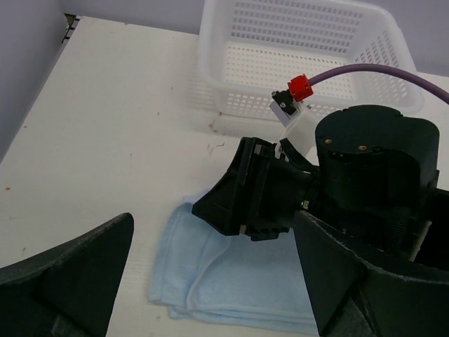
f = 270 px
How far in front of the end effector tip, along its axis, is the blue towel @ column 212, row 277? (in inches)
2.0 inches
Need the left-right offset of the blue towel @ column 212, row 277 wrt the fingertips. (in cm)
1.2 centimeters left
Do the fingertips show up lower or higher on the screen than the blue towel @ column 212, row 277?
higher
